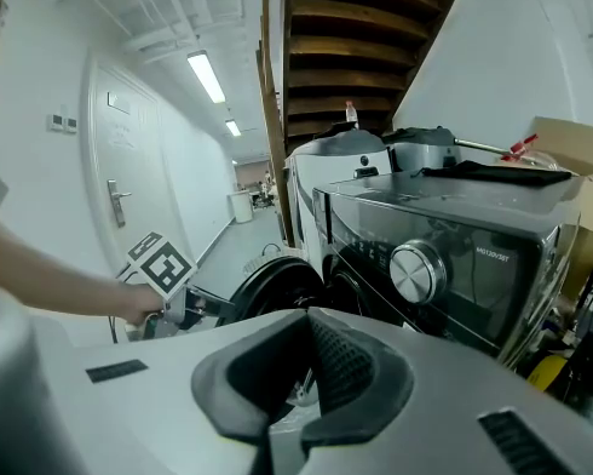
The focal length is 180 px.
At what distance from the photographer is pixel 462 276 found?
12.1cm

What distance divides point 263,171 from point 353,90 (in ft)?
10.471

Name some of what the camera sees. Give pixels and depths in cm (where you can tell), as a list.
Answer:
- door [270,287]
- control knob [415,270]: 15.7 cm

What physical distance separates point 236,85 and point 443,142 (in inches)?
116.24

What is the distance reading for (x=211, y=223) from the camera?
2910mm

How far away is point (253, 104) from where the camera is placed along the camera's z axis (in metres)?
3.036

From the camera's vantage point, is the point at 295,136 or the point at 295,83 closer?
the point at 295,83

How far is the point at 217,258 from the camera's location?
2379mm

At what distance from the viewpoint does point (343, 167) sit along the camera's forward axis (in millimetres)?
823

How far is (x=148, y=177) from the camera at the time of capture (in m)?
1.412

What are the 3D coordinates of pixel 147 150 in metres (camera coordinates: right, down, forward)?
(-1.462, -0.790, 1.389)

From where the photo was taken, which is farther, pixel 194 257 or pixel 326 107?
pixel 194 257

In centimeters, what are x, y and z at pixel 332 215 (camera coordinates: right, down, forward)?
(8.2, -5.1, 41.5)

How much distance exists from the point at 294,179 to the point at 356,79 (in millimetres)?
1122

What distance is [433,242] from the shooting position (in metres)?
0.147

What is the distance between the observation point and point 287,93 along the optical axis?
1.207m

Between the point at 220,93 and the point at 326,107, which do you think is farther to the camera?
the point at 220,93

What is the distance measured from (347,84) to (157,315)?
1.800 metres
